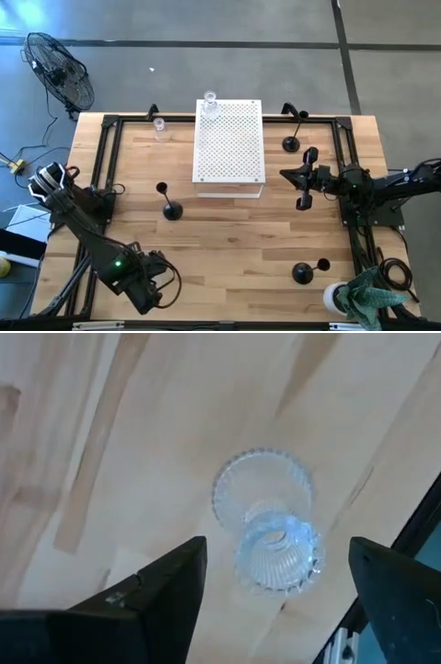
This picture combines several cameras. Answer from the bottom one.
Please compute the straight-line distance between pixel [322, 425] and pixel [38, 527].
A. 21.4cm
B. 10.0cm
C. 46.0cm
A
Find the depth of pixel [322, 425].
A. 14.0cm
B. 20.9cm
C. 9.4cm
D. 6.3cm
B
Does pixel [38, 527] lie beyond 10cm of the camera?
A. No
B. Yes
B
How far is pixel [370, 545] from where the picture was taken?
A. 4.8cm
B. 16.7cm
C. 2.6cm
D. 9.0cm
D
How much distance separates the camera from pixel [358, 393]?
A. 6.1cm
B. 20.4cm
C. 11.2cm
B
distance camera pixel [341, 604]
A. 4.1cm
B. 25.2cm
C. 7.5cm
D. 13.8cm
B
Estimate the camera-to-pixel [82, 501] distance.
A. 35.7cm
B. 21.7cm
B
